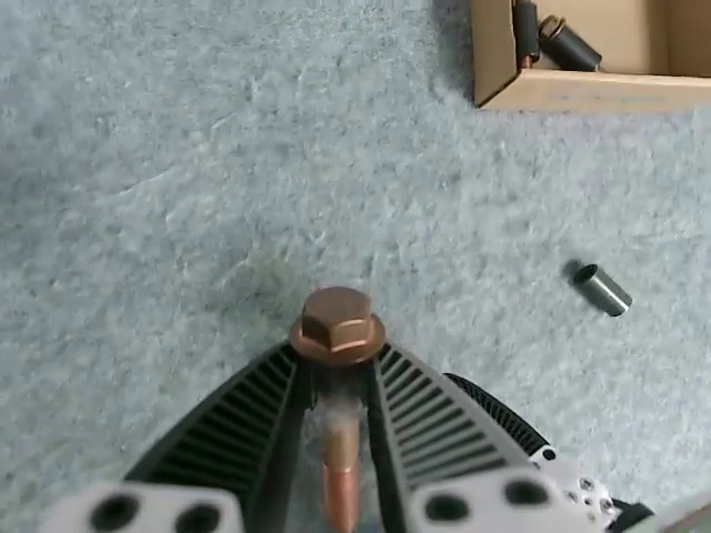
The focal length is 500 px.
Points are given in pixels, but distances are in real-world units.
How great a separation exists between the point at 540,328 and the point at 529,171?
102 mm

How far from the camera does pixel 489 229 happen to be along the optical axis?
0.319 m

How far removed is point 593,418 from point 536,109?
8.00 inches

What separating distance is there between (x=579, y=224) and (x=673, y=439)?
157 mm

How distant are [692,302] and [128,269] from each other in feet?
1.194

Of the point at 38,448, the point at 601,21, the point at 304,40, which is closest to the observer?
the point at 38,448

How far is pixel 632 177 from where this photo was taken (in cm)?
34.2

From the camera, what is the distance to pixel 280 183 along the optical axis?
0.296 m

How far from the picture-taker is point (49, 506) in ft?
0.861

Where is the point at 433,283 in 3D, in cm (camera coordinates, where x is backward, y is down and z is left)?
(-31.0, 1.1, -4.8)

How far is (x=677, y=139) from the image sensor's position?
351 millimetres

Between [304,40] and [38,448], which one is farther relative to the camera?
[304,40]

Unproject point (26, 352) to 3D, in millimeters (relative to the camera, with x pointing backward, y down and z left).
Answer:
(-265, 45, 174)

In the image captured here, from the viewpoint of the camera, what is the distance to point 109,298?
27.4 cm

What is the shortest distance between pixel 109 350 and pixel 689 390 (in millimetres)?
368

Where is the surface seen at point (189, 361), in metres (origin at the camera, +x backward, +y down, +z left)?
(-0.280, 0.053, 0.093)

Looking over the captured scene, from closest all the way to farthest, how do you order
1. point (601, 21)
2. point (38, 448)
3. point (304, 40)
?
point (38, 448) → point (304, 40) → point (601, 21)

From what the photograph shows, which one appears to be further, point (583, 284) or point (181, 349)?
point (583, 284)

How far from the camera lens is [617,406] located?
32.9 cm

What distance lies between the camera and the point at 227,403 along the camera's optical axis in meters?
0.102

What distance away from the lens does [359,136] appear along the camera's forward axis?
307 millimetres

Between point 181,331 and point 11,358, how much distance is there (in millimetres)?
86

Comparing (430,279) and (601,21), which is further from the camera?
(601,21)
